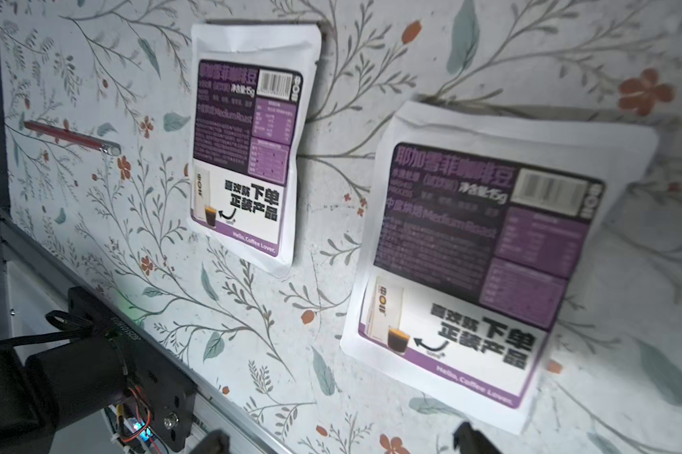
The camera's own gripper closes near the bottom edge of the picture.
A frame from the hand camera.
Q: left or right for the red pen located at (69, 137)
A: left
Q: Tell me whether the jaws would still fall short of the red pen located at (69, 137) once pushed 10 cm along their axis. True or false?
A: true
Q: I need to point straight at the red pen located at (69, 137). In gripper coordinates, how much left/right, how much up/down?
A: 26.0 cm to the left and 5.1 cm up
